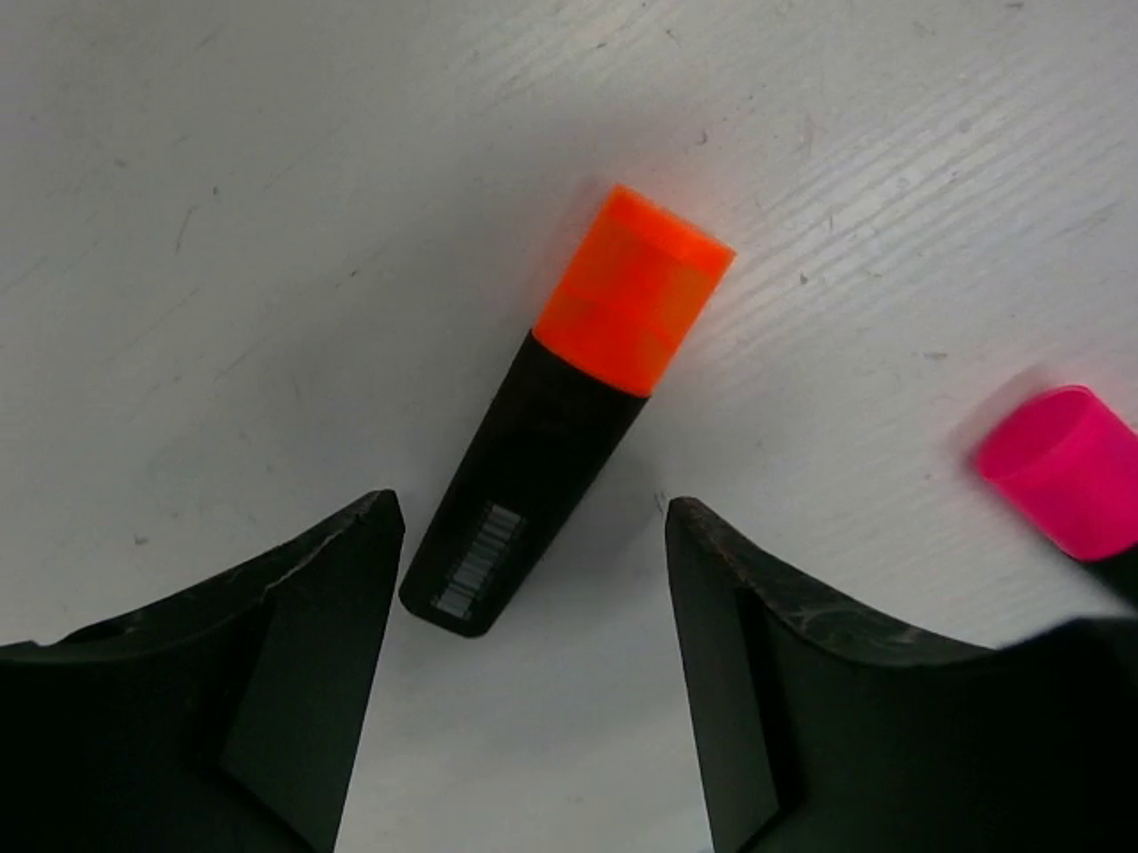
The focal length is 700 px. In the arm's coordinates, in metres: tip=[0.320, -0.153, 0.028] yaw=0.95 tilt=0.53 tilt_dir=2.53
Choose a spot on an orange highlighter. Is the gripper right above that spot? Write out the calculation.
Orange highlighter: at (573, 418)
Spot straight below the gripper: (530, 511)
Offset right in the picture: about 0.010 m
Offset up in the picture: about 0.023 m
Picture right, in the arm's axes = (cos(yaw), sin(yaw)) = (cos(0.95), sin(0.95)) = (0.582, 0.813)
Picture up, in the arm's axes = (-sin(yaw), cos(yaw)) = (-0.813, 0.582)
Move = offset right * picture right + offset up * picture up = 0.010 * (0.582, 0.813) + 0.023 * (-0.813, 0.582) = (-0.013, 0.022) m
Goal = tip + move = (0.320, -0.153) + (-0.013, 0.022) = (0.307, -0.131) m
Length of the move = sqrt((-0.013)^2 + 0.022^2) = 0.026 m
Lined up (within 0.02 m)? 0.026 >= 0.02, so no
